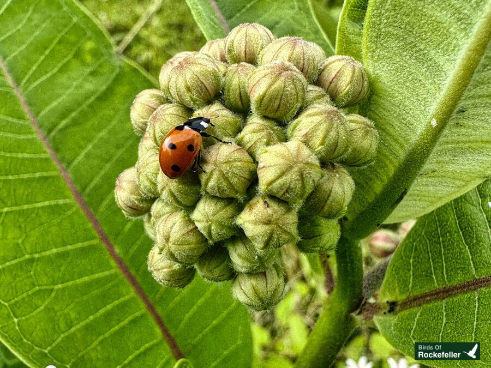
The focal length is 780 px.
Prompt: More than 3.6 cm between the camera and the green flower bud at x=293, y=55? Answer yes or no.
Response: Yes.

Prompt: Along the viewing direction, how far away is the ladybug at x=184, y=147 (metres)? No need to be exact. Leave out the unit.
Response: 0.08

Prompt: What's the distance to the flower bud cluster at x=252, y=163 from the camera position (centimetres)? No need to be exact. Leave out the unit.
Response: 8

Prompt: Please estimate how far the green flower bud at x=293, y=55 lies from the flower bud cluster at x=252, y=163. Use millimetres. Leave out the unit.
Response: 14

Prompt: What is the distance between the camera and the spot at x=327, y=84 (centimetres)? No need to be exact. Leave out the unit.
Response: 9

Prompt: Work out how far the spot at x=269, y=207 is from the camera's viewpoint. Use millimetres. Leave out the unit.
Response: 82

